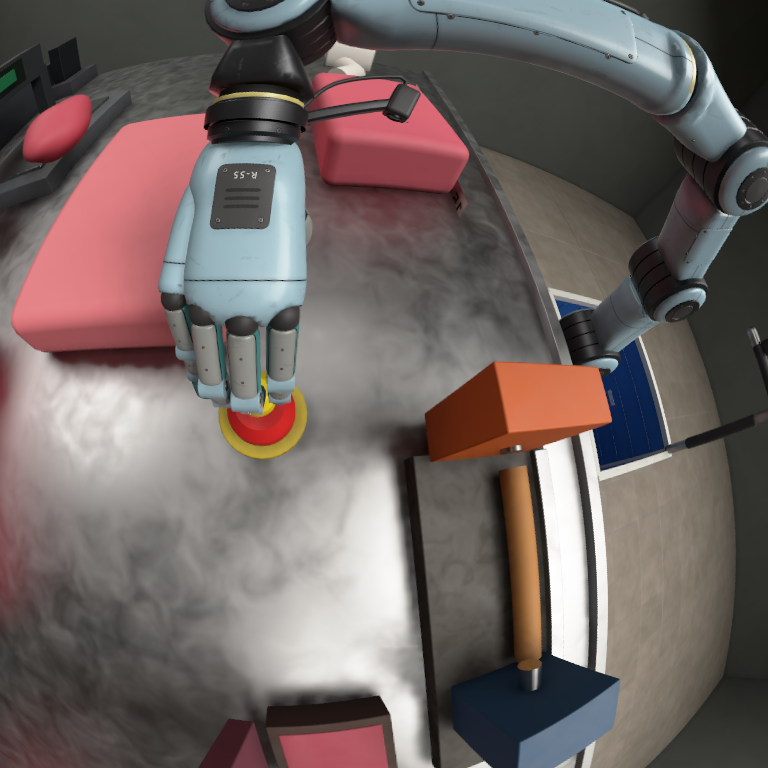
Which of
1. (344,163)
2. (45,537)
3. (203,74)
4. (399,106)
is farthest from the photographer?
(203,74)

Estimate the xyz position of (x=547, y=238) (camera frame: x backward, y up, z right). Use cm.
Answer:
(-217.5, 111.3, 125.1)

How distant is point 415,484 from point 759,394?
3.995m

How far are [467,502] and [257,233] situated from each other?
1.150 feet

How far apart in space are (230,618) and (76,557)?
0.215 m

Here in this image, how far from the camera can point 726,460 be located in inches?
83.26

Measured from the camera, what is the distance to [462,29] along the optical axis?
4.32 inches

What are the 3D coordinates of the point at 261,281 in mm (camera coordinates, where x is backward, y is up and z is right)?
(-164, 55, -65)

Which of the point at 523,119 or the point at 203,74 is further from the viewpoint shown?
the point at 523,119

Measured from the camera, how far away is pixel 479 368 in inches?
19.17

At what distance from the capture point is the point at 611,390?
1094 mm

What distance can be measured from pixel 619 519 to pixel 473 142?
6.450 feet

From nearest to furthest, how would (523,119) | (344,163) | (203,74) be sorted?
(344,163)
(203,74)
(523,119)

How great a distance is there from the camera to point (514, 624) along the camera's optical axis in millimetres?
313

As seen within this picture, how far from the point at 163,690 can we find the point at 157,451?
12.30 inches

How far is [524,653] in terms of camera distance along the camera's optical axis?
0.288m

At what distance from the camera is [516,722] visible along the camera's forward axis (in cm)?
18.1

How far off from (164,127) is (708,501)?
3.869 m

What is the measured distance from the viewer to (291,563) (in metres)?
0.328

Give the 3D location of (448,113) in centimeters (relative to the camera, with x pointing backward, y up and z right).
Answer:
(-84.4, 90.4, 21.6)

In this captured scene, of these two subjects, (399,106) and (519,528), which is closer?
(399,106)

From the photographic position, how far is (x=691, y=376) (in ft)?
7.480

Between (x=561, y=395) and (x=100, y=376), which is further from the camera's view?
(x=100, y=376)
